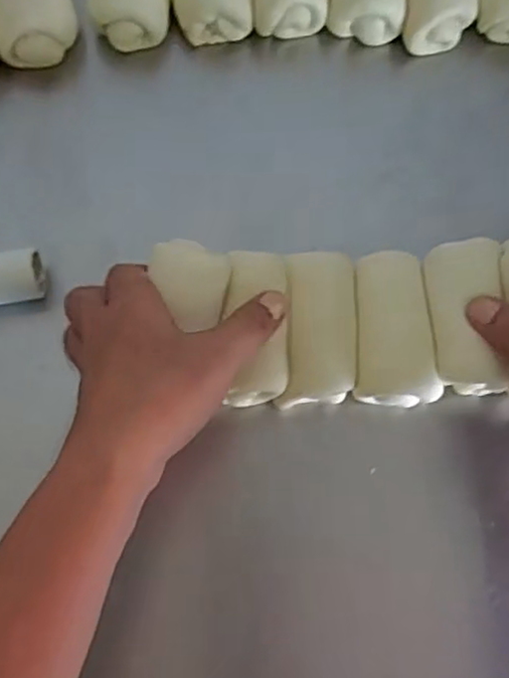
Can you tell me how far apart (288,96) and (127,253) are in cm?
16.4

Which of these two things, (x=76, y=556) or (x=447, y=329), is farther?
(x=447, y=329)

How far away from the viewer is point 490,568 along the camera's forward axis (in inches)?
16.47

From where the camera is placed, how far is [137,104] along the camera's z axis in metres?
0.49

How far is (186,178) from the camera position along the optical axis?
1.547 ft

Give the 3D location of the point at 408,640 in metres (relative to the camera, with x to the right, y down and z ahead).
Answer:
(0.091, 0.179, 0.402)

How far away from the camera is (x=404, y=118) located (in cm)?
48.8

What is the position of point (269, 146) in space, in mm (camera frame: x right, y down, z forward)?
(11, -135, 482)

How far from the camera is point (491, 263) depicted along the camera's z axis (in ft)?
1.33

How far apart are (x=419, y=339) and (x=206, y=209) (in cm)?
17.0

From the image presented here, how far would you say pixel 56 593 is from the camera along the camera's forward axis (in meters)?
0.26

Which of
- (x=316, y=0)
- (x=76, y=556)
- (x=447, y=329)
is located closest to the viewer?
(x=76, y=556)

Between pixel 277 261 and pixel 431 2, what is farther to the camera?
pixel 431 2

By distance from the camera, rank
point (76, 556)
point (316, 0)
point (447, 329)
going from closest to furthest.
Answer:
point (76, 556), point (447, 329), point (316, 0)

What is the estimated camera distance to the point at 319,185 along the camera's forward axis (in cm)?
47.2

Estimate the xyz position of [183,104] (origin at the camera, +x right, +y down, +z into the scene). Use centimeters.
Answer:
(-5.1, -16.7, 48.7)

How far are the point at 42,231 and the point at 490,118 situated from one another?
31.9 centimetres

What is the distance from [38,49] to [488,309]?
33.9cm

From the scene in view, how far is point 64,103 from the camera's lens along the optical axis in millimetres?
486

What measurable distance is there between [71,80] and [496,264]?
32.1cm

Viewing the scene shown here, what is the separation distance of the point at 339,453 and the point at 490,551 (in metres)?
0.11

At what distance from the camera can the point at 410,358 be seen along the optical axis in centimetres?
40.0
